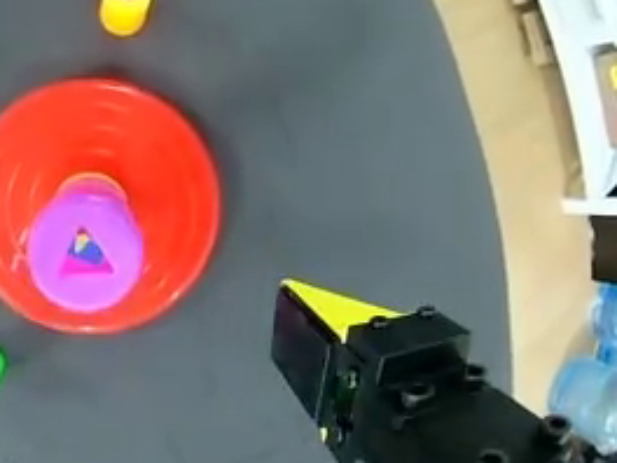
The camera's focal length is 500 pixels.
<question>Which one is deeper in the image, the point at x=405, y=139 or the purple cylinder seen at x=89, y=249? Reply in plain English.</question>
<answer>The more distant is the point at x=405, y=139.</answer>
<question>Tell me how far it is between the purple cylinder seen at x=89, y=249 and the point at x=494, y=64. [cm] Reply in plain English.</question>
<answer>150.1 cm</answer>
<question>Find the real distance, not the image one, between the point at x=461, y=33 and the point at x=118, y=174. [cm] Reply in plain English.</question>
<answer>That's roughly 129.6 cm.</answer>
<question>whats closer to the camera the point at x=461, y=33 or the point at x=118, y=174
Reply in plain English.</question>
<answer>Going with the point at x=118, y=174.</answer>
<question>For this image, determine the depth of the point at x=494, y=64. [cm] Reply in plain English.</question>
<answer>Approximately 138.9 cm.</answer>
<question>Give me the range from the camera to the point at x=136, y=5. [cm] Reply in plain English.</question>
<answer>25.5 cm or so.</answer>
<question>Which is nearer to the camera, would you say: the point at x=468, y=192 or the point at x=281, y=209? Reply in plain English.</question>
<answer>I'd say the point at x=281, y=209.</answer>
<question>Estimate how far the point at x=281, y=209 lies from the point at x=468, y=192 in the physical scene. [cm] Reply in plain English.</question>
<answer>Approximately 18.5 cm.</answer>
